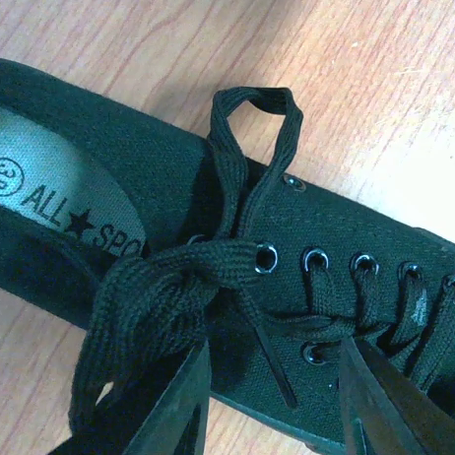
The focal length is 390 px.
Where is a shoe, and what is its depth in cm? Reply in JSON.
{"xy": [100, 206], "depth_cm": 13.0}
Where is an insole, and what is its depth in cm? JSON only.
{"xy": [19, 165], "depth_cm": 12.4}
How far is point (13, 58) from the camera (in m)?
0.144
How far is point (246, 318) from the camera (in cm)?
10.5
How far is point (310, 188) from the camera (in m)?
0.122
